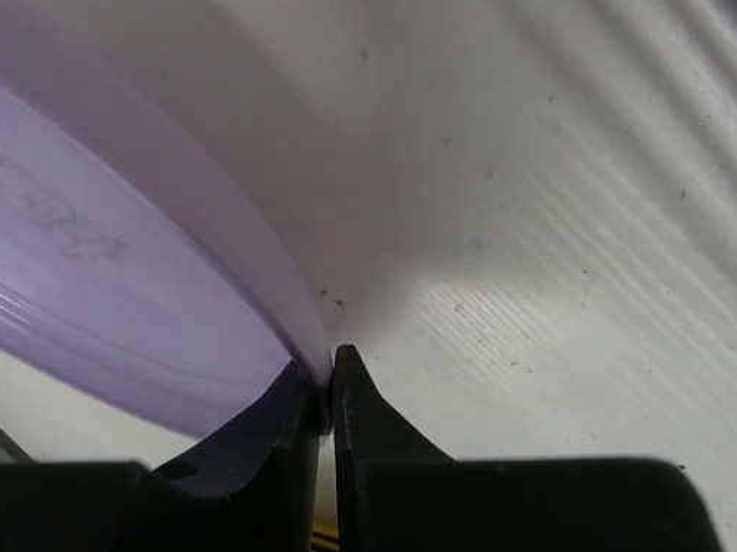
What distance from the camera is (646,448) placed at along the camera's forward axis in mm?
166

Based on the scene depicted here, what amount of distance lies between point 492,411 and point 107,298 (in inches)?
5.04

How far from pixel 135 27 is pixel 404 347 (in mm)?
125

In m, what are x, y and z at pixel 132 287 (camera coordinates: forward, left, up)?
(0.178, 0.074, -0.003)

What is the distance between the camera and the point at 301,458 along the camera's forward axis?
8.0 cm

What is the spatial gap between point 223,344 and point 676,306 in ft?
0.418

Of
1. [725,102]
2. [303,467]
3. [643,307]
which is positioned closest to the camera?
[303,467]

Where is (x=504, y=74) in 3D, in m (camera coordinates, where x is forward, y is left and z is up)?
(0.138, -0.032, 0.048)

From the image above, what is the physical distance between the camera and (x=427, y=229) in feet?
0.533

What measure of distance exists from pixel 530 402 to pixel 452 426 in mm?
28

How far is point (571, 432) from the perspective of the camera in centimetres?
17.3

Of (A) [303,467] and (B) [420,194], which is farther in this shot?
(B) [420,194]

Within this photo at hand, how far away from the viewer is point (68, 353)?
210 mm

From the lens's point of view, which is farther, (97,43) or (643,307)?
(97,43)

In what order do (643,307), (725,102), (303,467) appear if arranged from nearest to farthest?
(303,467) < (725,102) < (643,307)

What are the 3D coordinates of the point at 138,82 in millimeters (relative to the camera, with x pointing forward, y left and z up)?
(176, 71, 59)

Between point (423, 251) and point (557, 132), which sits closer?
point (557, 132)

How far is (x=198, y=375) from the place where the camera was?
195 mm

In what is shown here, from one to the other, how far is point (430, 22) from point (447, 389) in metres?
0.106

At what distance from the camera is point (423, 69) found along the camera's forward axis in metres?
0.145

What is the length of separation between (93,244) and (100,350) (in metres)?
0.052

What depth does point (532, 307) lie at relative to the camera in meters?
0.161

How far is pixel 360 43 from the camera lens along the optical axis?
148mm
